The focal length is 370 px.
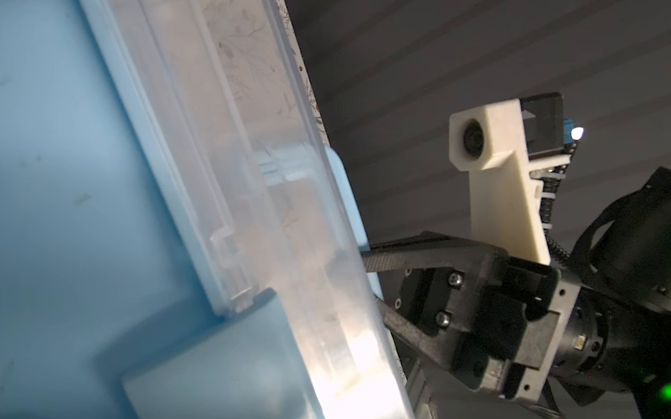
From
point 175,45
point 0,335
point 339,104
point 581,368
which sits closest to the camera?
point 0,335

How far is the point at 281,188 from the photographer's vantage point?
0.389 feet

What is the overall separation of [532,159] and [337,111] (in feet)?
1.423

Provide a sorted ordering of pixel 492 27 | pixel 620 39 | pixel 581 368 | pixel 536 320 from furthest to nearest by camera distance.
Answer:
1. pixel 492 27
2. pixel 620 39
3. pixel 581 368
4. pixel 536 320

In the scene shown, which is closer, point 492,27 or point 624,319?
point 624,319

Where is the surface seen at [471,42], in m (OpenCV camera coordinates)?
(0.164, -0.196, 0.534)

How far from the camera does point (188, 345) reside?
3.31 inches

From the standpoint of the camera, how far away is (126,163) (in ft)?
0.283

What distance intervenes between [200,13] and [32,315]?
88mm

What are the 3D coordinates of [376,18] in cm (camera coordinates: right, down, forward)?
(5.0, -25.2, 57.4)

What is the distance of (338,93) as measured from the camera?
617 mm

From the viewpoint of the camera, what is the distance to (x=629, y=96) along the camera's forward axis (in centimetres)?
48.8

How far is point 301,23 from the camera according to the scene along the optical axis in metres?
0.620

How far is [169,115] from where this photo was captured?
9.4 cm

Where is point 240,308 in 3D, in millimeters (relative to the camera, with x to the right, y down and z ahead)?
(-26, 25, 96)

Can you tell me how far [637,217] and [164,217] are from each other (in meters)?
0.250

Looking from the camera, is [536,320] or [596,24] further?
[596,24]

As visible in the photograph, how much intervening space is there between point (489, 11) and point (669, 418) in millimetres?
443

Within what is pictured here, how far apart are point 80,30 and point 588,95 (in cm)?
54.6

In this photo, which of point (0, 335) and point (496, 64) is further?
point (496, 64)

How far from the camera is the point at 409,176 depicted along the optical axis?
0.599 metres

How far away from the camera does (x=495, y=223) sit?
23.2 centimetres
